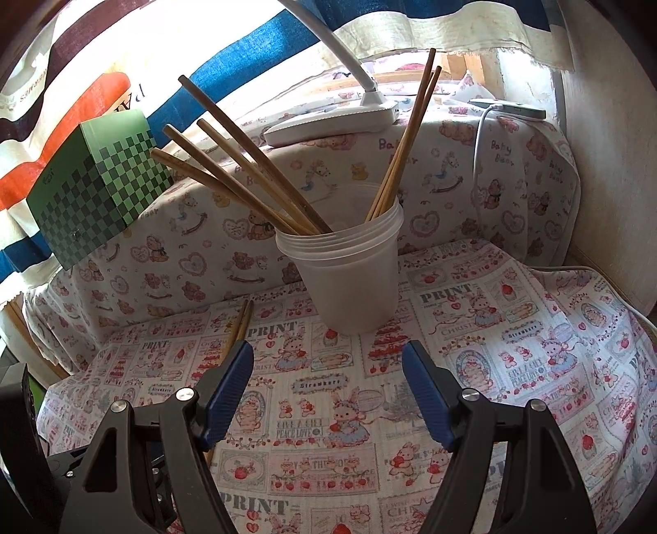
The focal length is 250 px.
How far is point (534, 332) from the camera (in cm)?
15.5
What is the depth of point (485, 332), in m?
0.174
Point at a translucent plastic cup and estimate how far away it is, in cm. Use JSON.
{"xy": [348, 268], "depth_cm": 16.3}
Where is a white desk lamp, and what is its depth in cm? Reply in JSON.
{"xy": [375, 112], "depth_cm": 17.1}
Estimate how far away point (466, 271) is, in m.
0.235
